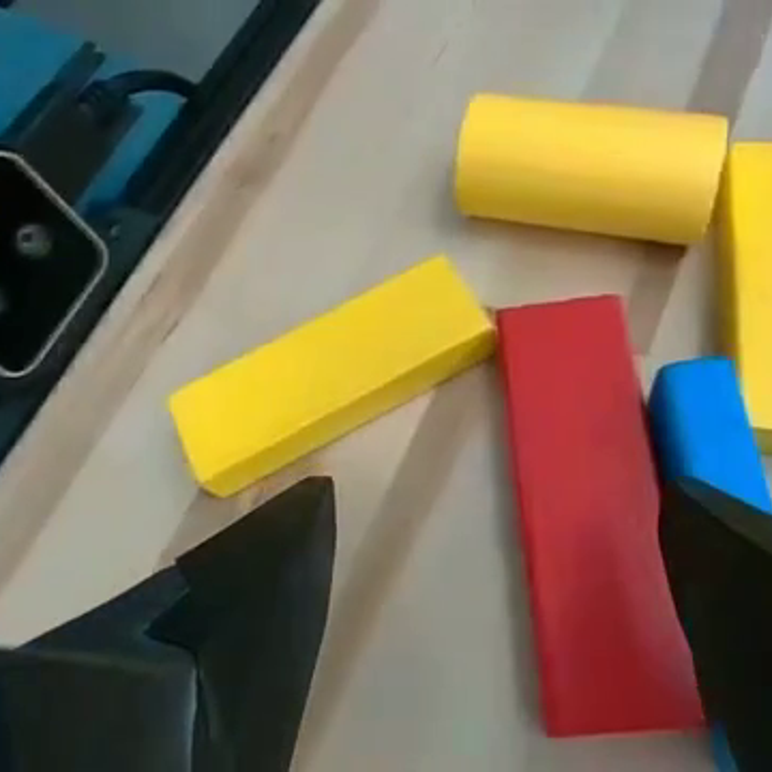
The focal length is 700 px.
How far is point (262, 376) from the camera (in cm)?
16.1
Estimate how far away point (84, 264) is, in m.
0.178
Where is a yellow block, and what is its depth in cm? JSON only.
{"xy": [354, 363], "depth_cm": 15.9}
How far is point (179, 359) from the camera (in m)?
0.182
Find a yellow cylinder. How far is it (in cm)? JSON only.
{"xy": [605, 170], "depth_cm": 15.7}
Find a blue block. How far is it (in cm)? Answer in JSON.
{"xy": [698, 410], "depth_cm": 13.4}
